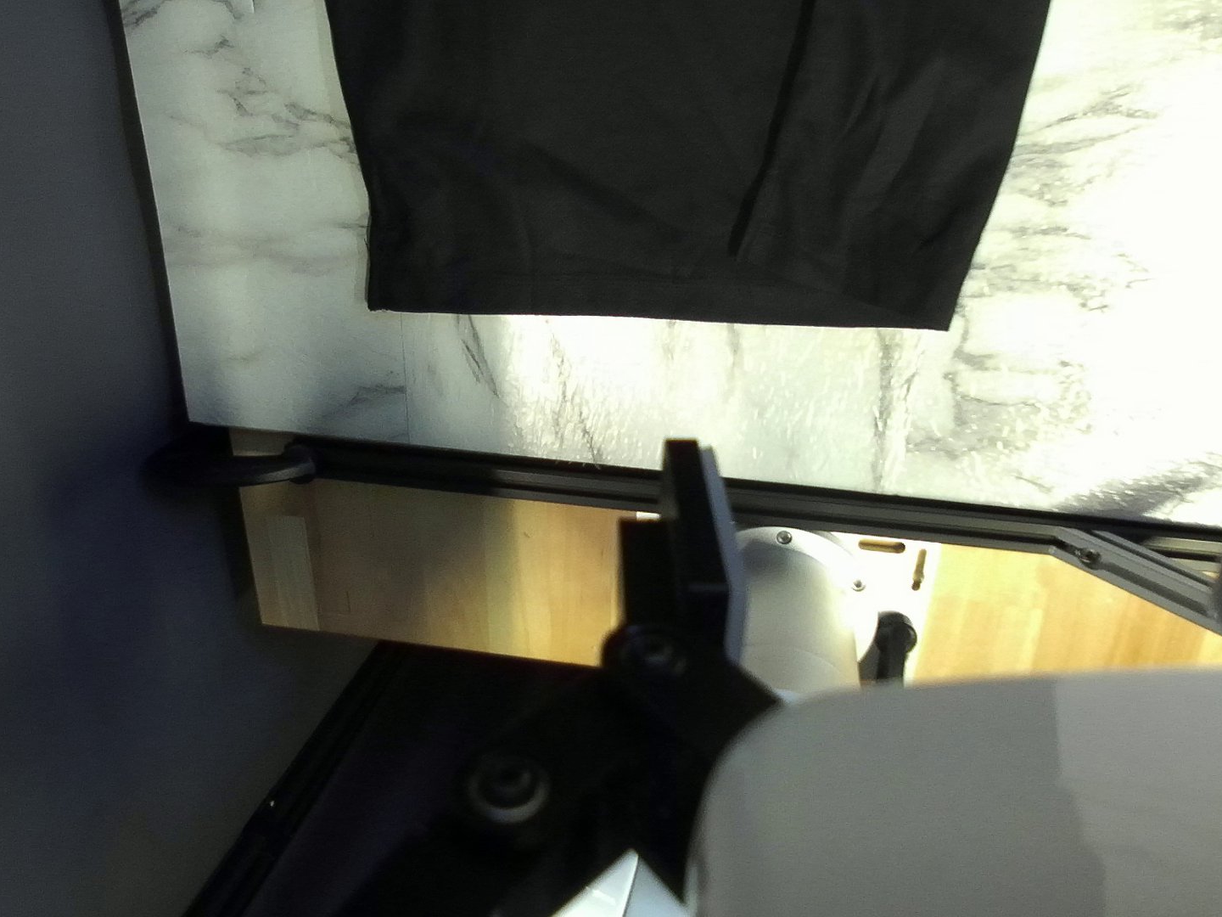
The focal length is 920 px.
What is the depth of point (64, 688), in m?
0.56
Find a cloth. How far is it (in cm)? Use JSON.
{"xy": [709, 160], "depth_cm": 49.1}
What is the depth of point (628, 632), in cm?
10.5
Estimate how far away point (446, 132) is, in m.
0.51
